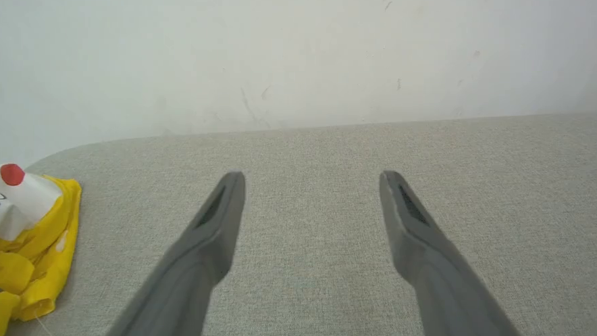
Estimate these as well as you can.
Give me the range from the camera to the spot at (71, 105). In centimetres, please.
59.6 cm, roughly.
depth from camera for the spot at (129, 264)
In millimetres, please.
Looks like 281 mm.
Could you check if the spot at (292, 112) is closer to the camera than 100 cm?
Yes
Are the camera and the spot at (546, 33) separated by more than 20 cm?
Yes
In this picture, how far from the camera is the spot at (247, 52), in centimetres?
About 52.4 cm from the camera.
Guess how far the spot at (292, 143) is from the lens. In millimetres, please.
Depth: 408 mm.
